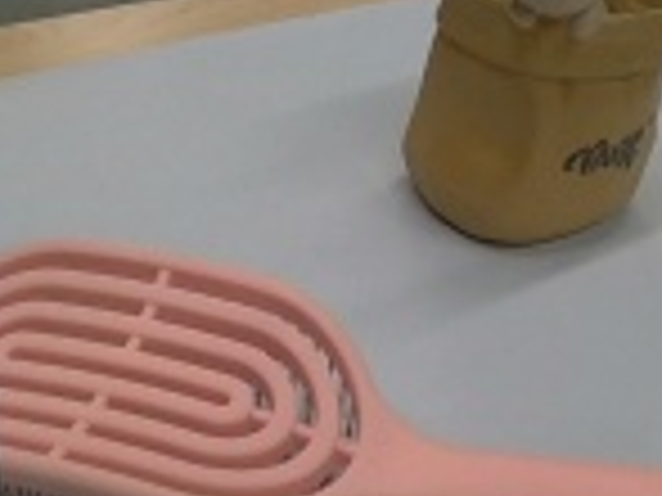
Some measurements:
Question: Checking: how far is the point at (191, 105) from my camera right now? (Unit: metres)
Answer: 0.395 metres

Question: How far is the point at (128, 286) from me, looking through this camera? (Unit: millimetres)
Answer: 233 millimetres

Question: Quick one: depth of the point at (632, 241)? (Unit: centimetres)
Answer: 33.5 centimetres

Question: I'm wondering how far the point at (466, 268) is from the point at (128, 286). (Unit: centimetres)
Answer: 12.3 centimetres

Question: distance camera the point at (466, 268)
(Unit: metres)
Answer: 0.315 metres

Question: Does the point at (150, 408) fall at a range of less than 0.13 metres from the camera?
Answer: no

